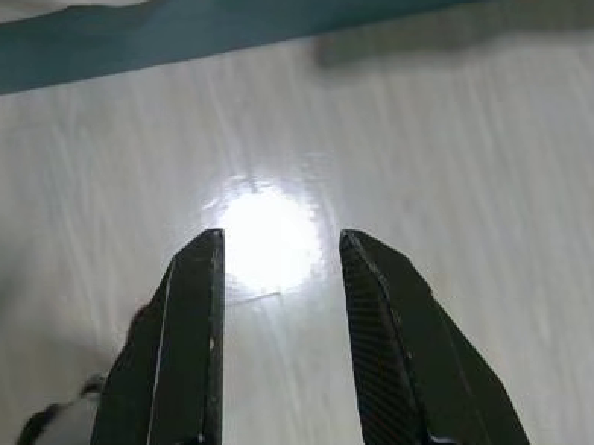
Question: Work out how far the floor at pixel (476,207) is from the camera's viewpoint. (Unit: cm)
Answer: ~71.6 cm

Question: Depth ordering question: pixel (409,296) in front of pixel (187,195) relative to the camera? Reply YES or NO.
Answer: YES

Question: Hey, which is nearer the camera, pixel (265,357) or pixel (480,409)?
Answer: Pixel (480,409)

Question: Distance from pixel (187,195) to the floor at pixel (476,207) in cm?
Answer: ~32.9 cm

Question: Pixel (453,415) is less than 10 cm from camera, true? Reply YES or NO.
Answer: YES

